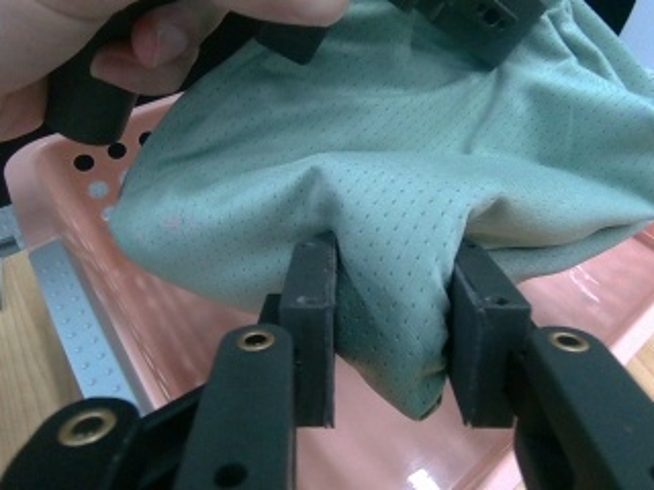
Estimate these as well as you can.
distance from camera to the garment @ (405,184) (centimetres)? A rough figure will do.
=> 9 cm
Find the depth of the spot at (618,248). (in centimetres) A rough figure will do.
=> 25 cm
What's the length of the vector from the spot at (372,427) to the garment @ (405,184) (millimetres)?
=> 130 mm
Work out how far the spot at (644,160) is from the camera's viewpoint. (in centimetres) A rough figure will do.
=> 12 cm
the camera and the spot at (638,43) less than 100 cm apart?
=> no
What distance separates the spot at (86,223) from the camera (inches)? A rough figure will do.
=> 9 in
